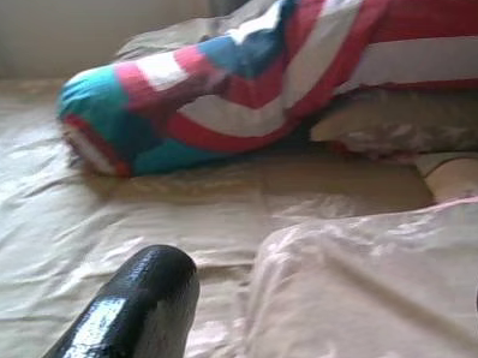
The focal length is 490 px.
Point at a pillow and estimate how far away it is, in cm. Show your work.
Pixel: (377, 121)
Edge pixels: (424, 91), (425, 151)
Apparent span = sqrt((425 - 424)^2 + (151 - 91)^2) = 60 px
Real span: about 10.3 cm
Distance from the camera = focal length * real span / apparent span = 490 * 10.3 / 60 = 84.1 cm
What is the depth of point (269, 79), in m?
0.808
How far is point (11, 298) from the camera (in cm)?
63.8
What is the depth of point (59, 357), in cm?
6.3
